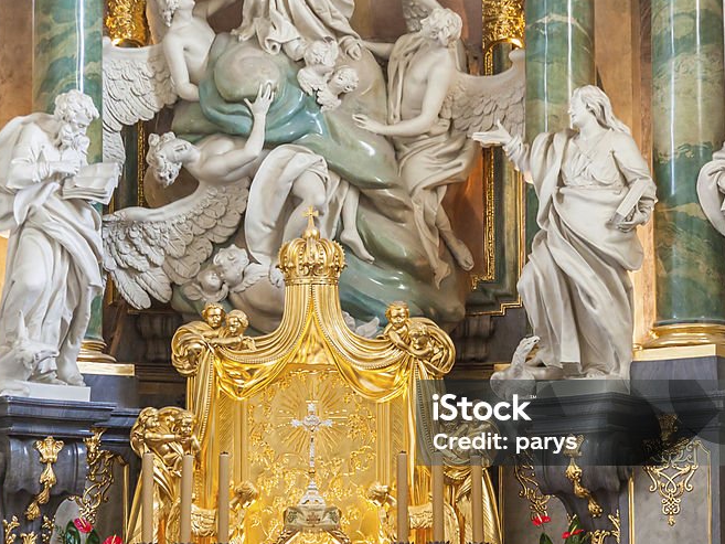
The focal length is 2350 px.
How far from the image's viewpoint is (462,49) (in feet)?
58.0

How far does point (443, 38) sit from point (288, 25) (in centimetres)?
115

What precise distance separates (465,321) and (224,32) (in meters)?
2.82

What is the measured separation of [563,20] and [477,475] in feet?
11.5

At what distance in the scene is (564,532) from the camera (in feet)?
52.7

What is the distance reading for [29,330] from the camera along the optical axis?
15378 mm

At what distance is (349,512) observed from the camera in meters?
16.3

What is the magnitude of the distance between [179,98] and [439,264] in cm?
228

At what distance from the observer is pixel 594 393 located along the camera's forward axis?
1544 cm

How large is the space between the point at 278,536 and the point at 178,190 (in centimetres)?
298

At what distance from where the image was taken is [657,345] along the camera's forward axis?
15813 millimetres

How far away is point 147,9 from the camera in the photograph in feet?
58.1

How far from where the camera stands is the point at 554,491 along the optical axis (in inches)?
616

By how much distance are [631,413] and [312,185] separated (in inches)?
120

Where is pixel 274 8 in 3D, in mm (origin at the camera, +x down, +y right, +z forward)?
(-1935, -648, 17277)

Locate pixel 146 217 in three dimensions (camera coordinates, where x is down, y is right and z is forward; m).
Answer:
(-0.39, -1.57, 17.05)

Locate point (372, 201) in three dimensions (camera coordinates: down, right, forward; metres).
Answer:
(-0.52, 0.07, 17.33)

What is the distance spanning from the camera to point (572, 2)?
55.0 ft
